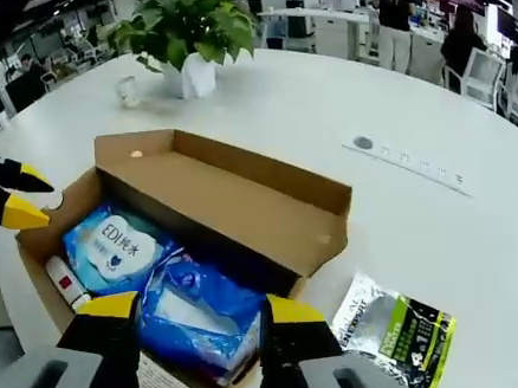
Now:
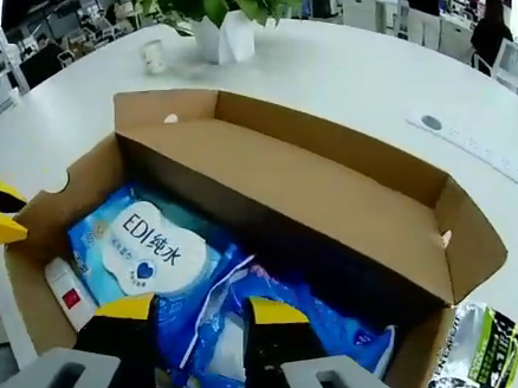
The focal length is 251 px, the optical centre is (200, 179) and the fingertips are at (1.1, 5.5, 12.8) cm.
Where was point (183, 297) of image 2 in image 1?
[139, 276]
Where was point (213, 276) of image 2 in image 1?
[157, 261]
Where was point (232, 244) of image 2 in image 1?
[171, 241]
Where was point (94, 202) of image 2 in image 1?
[80, 216]
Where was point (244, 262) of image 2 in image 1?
[176, 251]
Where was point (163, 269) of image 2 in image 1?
[128, 259]
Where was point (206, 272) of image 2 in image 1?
[154, 260]
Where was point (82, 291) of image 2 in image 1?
[73, 278]
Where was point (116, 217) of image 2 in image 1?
[97, 226]
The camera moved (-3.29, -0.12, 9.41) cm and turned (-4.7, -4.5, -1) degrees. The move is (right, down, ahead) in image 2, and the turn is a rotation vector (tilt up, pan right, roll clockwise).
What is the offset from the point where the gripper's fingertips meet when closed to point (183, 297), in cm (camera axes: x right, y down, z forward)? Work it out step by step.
In image 1: (139, 276)
Lens distortion: small
Corrected for the turn = (139, 276) rotated by (4.7, 4.5, 1) degrees = (159, 251)
Shift in y = 251 − 297 = -46 px
Pixels from centre = 251 − 179 = 72 px
Depth = (focal length × move down − pixels from centre × move ahead) / shift = (251 × (-0.12) − 72 × 9.41) / (-46) = (-30.12 − 677.52) / (-46) = -707.64 / (-46) = 15.4 cm
Right of the camera ≈ -1.1 cm
Down from the camera ≈ 7.8 cm
From the fingertips = (right, down, depth) − fingertips = (-1.1, 7.8, 15.4) − (1.1, 5.5, 12.8) = (-2.2, 2.3, 2.6) cm
Between the fingers? no
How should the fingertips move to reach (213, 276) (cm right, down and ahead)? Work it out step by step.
In image 1: (157, 261)
Lens distortion: small
Corrected for the turn = (157, 261) rotated by (4.7, 4.5, 1) degrees = (177, 237)
Shift in y = 237 − 276 = -39 px
Pixels from centre = 237 − 179 = 58 px
Depth = (focal length × move down − pixels from centre × move ahead) / shift = (251 × (-0.12) − 58 × 9.41) / (-39) = (-30.12 − 545.78) / (-39) = -575.9 / (-39) = 14.8 cm
Right of the camera ≈ 0.8 cm
Down from the camera ≈ 6.0 cm
From the fingertips = (right, down, depth) − fingertips = (0.8, 6.0, 14.8) − (1.1, 5.5, 12.8) = (-0.3, 0.5, 2.0) cm
Between the fingers? no
